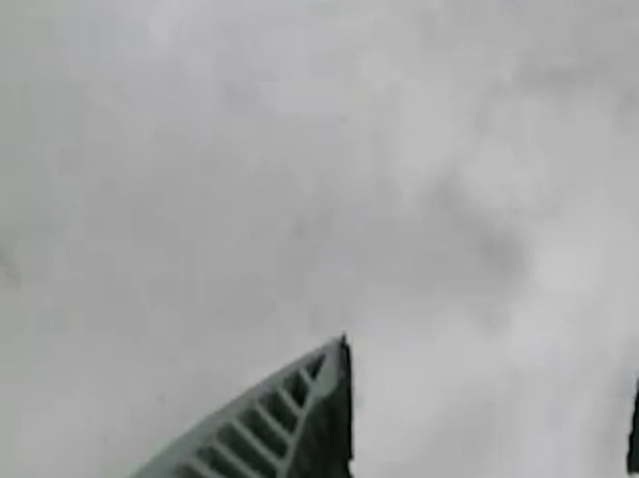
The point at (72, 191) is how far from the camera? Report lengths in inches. Roughly 5.7in.
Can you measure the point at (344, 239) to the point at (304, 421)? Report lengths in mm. It comes to 37mm.
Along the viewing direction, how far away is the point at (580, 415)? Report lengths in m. Looks like 0.141m.
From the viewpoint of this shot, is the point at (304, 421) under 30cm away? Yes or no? yes
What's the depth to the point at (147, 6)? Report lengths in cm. Roughly 13.9cm from the viewpoint.
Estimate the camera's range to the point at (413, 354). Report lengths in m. About 0.142m from the camera.
